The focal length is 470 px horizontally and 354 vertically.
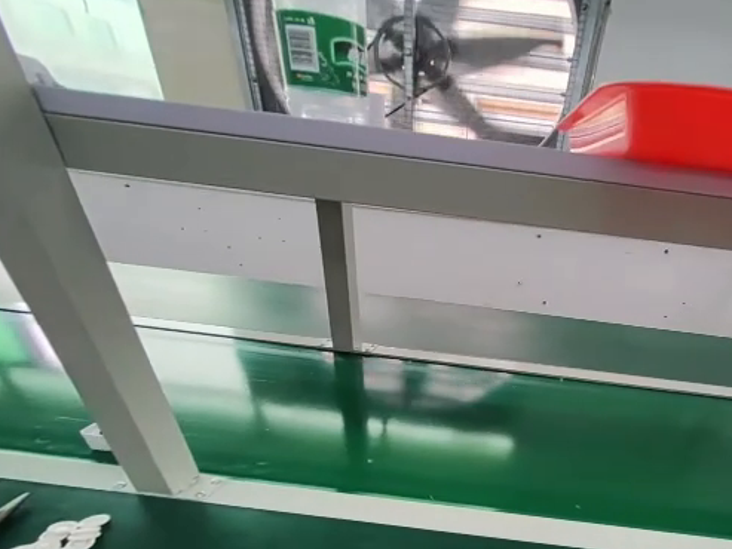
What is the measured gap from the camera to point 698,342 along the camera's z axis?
3.168ft

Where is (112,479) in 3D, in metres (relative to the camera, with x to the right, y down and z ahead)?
(-0.273, 0.298, 0.574)

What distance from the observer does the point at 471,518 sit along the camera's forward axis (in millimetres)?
409

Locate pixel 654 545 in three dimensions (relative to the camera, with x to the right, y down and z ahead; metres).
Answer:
(0.250, 0.322, 0.315)

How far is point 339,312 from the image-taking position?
34.83 inches

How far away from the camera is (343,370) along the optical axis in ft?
3.107

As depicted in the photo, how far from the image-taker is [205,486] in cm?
54.1

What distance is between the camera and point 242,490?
52.1 centimetres

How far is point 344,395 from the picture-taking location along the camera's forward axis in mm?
962

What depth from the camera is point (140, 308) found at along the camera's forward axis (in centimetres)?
105.9

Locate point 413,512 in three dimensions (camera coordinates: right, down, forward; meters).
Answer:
(0.034, 0.318, 0.438)

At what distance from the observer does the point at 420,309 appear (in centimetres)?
156.8
